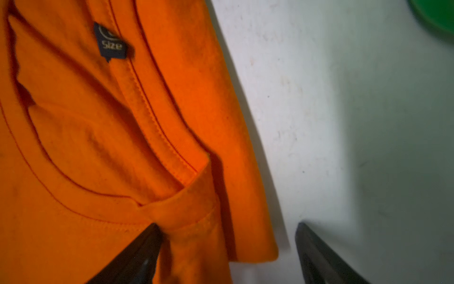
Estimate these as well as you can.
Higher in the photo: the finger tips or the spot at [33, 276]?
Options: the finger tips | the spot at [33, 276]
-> the finger tips
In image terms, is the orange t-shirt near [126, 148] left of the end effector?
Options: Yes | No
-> Yes
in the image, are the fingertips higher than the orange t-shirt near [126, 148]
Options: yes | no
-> no
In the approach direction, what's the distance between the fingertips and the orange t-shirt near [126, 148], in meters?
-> 0.012 m
